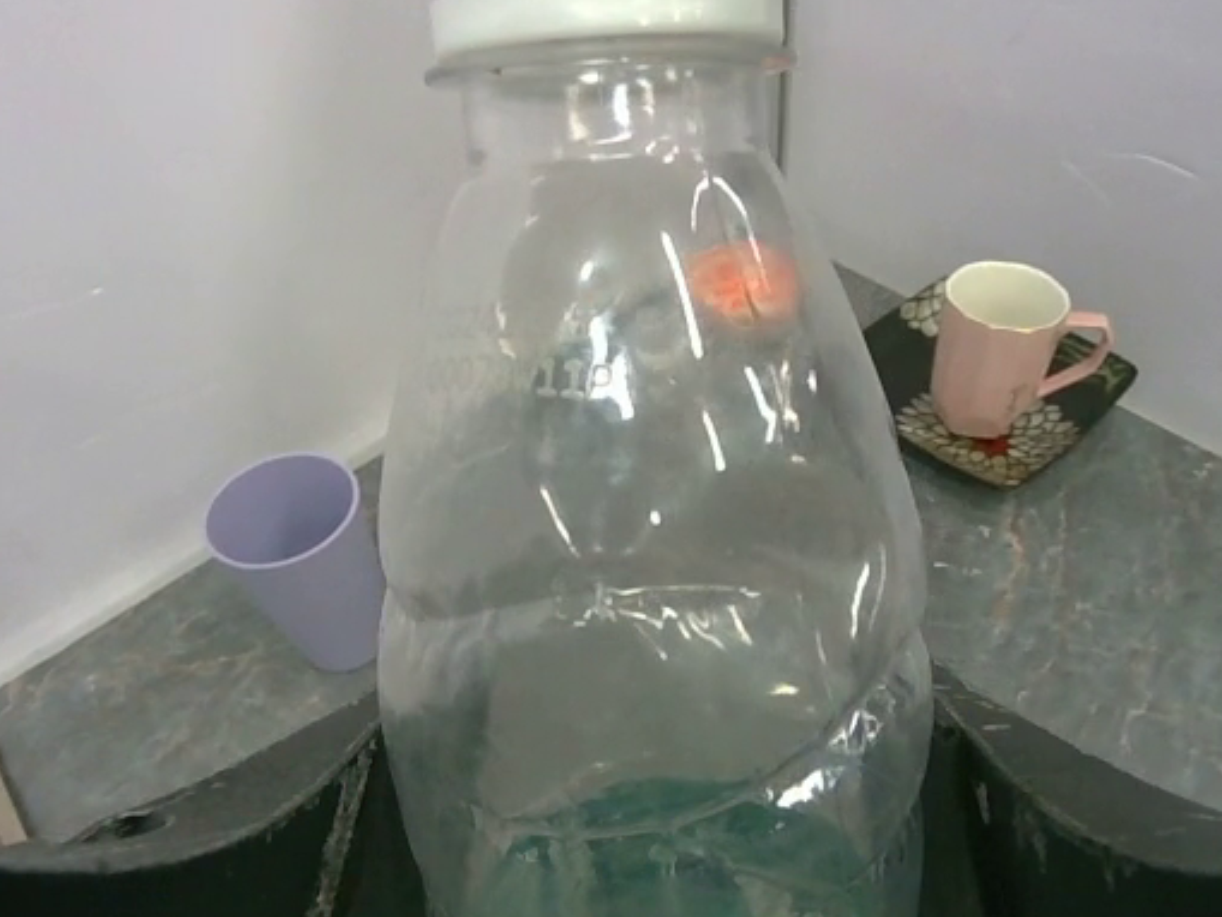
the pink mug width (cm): 12.4
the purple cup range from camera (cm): 57.9
